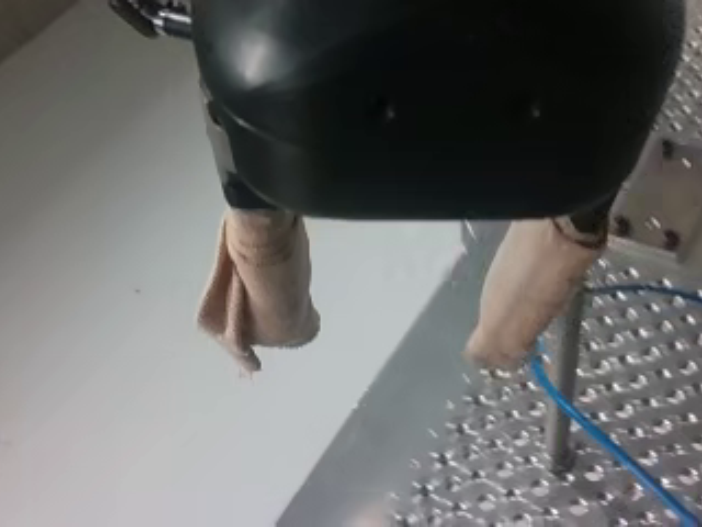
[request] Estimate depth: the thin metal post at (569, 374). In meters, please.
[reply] Around 0.28 m.
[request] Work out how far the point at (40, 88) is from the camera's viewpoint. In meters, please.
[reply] Around 2.06 m.
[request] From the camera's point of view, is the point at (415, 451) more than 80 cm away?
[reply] No.
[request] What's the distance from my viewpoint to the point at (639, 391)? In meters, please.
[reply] Around 0.36 m.
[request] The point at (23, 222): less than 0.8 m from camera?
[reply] No.
